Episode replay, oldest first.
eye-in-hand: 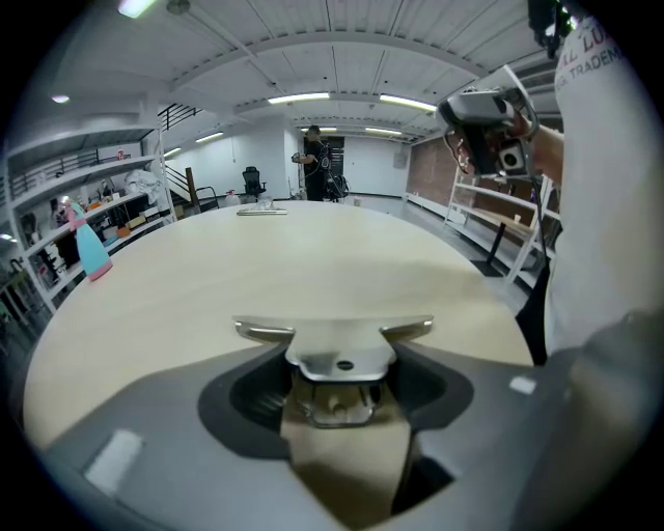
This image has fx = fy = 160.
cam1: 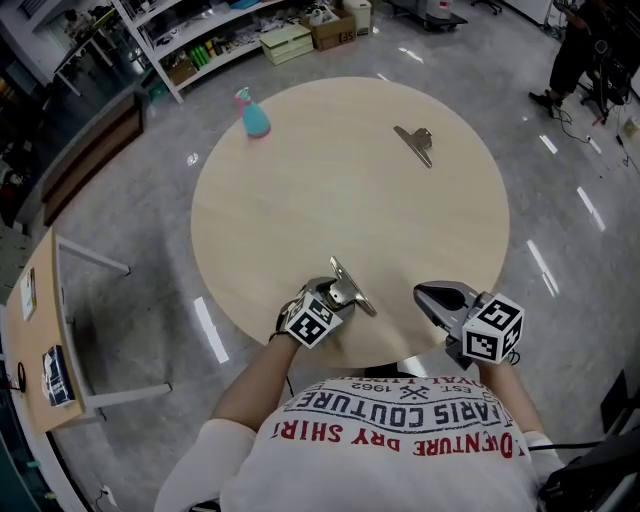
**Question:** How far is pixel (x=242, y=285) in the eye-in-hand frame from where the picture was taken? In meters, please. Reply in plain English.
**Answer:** Seen from the camera, pixel (x=242, y=285) in the eye-in-hand frame lies at a depth of 0.175 metres.

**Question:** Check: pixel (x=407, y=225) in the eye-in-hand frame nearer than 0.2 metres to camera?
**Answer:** No.

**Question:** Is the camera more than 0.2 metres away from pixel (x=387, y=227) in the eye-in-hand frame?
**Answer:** Yes.

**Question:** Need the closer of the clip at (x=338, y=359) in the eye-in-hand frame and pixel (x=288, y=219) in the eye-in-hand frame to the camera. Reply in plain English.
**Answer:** Between the clip at (x=338, y=359) in the eye-in-hand frame and pixel (x=288, y=219) in the eye-in-hand frame, the one that comes first in depth is the clip at (x=338, y=359) in the eye-in-hand frame.

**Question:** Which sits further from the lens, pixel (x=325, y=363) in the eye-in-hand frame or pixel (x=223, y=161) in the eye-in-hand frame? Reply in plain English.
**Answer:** Of pixel (x=223, y=161) in the eye-in-hand frame and pixel (x=325, y=363) in the eye-in-hand frame, the more distant from the viewpoint is pixel (x=223, y=161) in the eye-in-hand frame.

